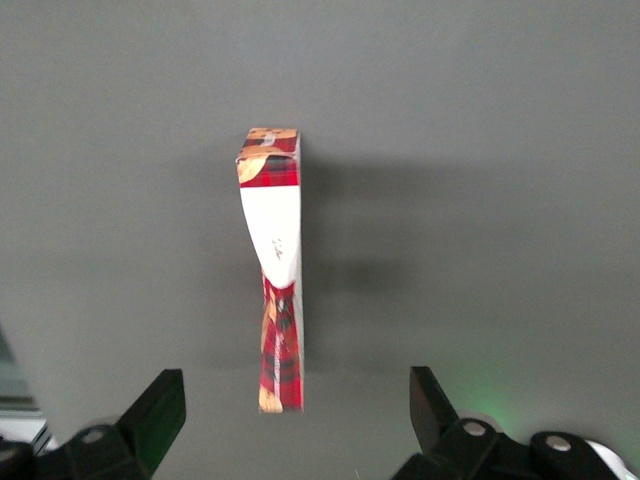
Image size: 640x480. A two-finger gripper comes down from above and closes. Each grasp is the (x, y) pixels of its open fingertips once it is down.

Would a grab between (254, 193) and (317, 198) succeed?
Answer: No

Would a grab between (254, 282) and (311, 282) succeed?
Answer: Yes

